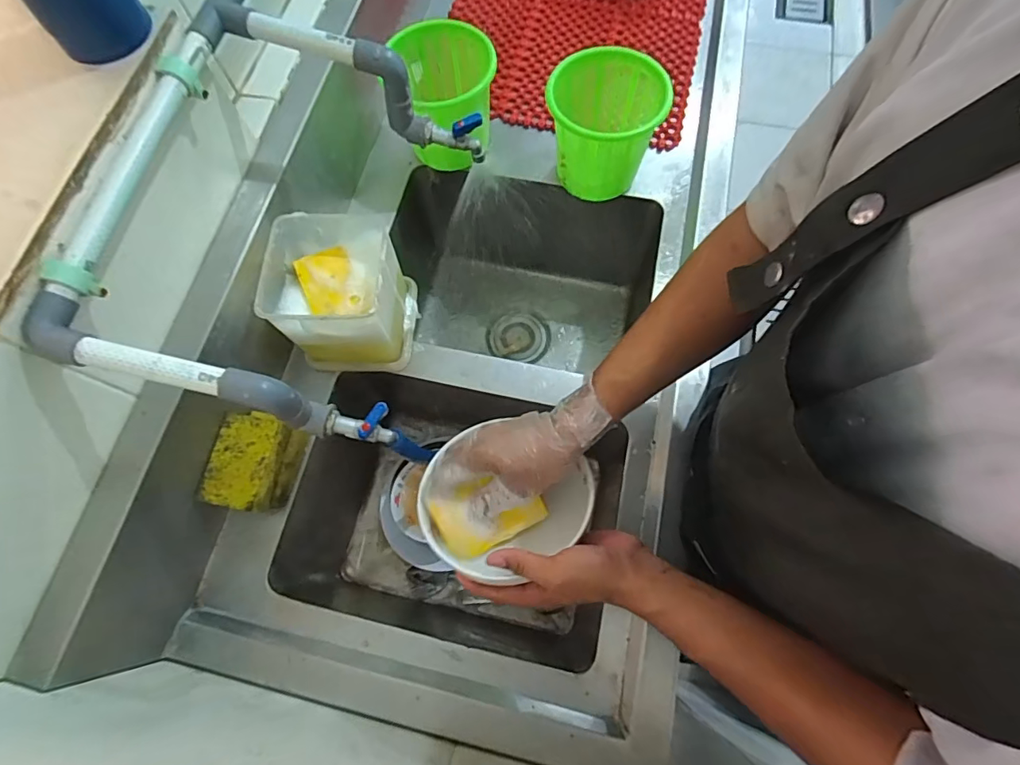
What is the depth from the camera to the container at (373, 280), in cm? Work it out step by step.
Edges: (255, 292), (417, 291)
Physical size parallel to the image plane ≈ 20.8 cm
Size in pixels = √((417 − 255)² + (292 − 291)²) = 162 px
Focal length ≈ 500 px
Depth = focal length × physical size ÷ size in pixels = 500 × 20.8 ÷ 162 = 64.2 cm
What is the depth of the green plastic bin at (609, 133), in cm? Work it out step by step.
Edges: (608, 46), (608, 200)
Physical size parallel to the image plane ≈ 22.4 cm
Size in pixels = 200 − 46 = 154 px
Depth = focal length × physical size ÷ size in pixels = 500 × 22.4 ÷ 154 = 72.7 cm
